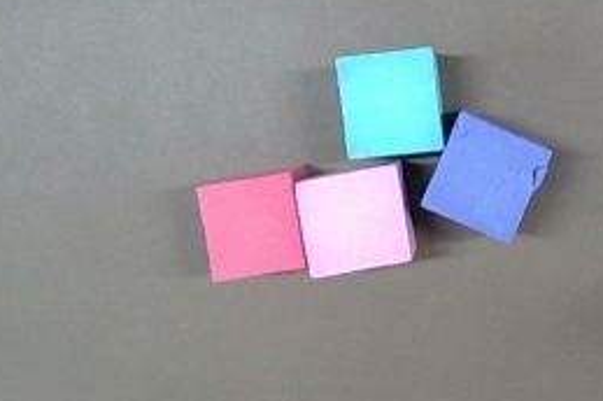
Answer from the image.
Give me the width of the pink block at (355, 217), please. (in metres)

0.067

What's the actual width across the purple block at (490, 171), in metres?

0.059

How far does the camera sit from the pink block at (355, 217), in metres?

0.549

